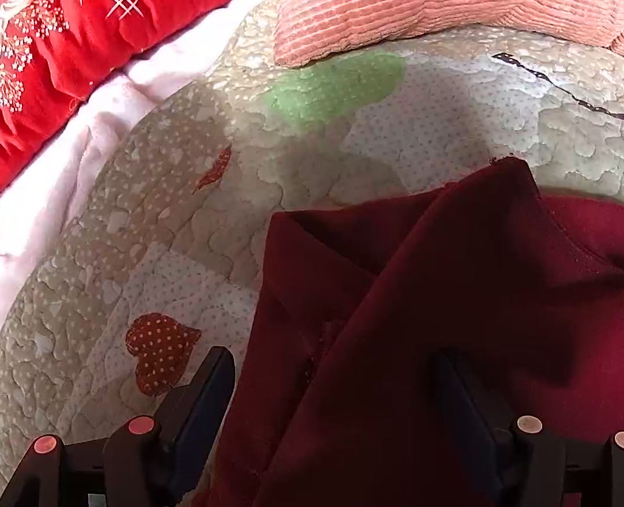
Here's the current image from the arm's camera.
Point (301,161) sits 0.19 metres from the camera.
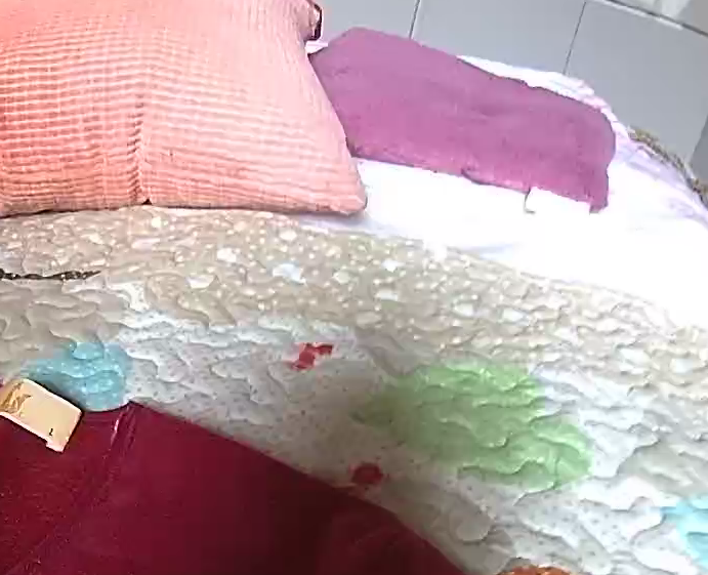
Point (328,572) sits 0.17 metres from the camera.
